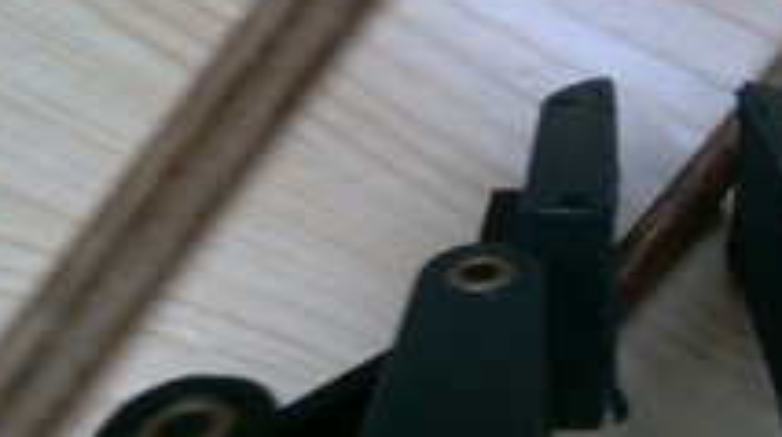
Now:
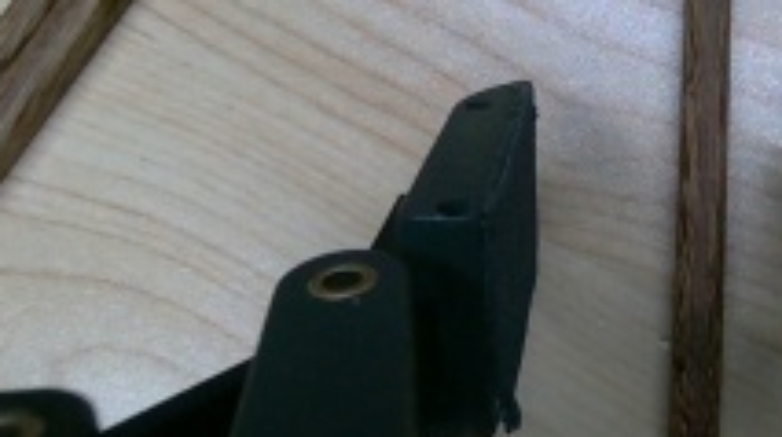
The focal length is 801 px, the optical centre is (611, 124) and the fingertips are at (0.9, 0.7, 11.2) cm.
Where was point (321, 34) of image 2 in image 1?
[498, 156]
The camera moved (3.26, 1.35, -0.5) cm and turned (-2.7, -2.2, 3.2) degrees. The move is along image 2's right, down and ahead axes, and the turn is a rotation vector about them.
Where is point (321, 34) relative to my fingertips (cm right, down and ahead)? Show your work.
In image 1: (498, 156)
Lens distortion: small
Without the rotation = (498, 156) rotated by (2.7, 2.2, -3.2) degrees = (530, 124)
Parallax in x = 530 - 321 = 209 px
Pixels from centre = 530 - 611 = -81 px
Depth = (focal length * move right - pixels from centre * move ahead) / parallax = (801 * 3.26 - (-81) * (-0.5)) / 209 = (2611.26 - 40.5) / 209 = 2570.76 / 209 = 12.3 cm
Right of the camera = (x - centre x) * depth / focal length = (321 - 611) * 12.3 / 801 = -4.5 cm
Down from the camera = (y - centre y) * depth / focal length = (34 - 124) * 12.3 / 801 = -1.4 cm
From the fingertips = (right, down, depth) - fingertips = (-4.5, -1.4, 12.3) - (0.9, 0.7, 11.2) = (-5.4, -2.1, 1.1) cm
Between the fingers? no
